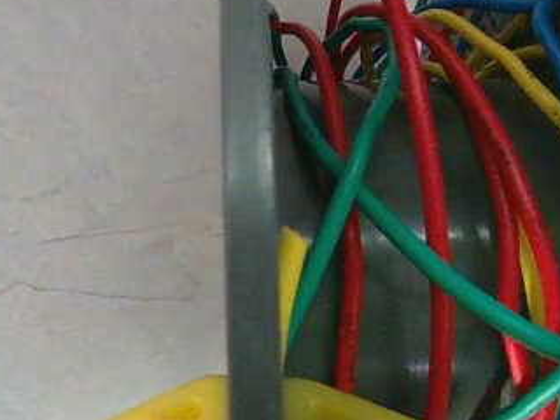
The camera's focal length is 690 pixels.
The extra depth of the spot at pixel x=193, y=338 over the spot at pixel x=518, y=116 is 0.127 meters.
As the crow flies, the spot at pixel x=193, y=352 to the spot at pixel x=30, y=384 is 0.058 meters.
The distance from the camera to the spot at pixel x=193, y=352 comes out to 0.246 meters.
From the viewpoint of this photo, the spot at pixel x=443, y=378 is 0.099 meters away.
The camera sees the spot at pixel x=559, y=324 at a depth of 0.099 meters.
